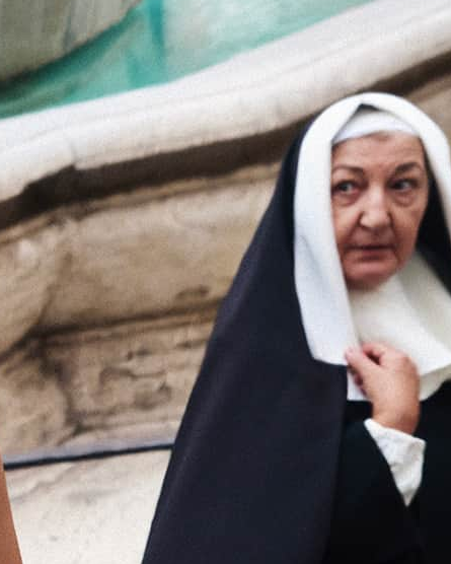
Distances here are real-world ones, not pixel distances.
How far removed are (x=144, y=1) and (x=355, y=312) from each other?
520 mm

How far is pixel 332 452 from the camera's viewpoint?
5.30 ft

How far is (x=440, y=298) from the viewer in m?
1.64

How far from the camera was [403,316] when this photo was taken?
64.5 inches

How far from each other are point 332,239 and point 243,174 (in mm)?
159

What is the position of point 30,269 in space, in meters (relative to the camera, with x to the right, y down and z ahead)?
(-0.27, -0.02, 1.87)

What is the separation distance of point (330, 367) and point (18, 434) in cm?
49

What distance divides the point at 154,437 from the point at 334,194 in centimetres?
40

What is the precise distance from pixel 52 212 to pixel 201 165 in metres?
0.23

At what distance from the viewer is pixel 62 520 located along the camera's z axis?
1835mm

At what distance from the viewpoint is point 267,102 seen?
5.70 feet

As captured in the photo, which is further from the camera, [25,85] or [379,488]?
[25,85]

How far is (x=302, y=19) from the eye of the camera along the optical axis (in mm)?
1739

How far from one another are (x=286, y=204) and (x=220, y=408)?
27 cm

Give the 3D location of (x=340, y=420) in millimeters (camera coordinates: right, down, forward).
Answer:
(142, 171, 1622)

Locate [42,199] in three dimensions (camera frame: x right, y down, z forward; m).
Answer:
(-0.25, -0.11, 1.86)

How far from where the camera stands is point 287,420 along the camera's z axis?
1636 mm

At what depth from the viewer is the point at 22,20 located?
6.16ft

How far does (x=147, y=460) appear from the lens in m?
1.76
